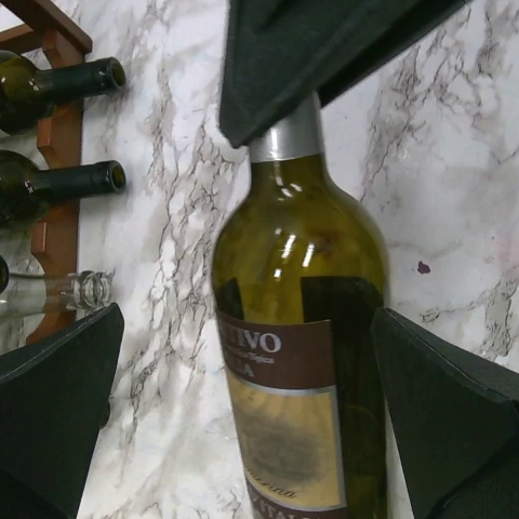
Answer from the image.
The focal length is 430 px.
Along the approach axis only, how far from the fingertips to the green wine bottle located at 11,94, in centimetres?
27.2 centimetres
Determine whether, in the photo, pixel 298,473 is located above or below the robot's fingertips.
below
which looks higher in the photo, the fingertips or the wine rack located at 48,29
the wine rack located at 48,29
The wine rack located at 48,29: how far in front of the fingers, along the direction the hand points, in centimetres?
33.3 centimetres
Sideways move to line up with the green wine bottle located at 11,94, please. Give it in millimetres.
left by 218 millimetres
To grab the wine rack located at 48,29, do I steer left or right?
left
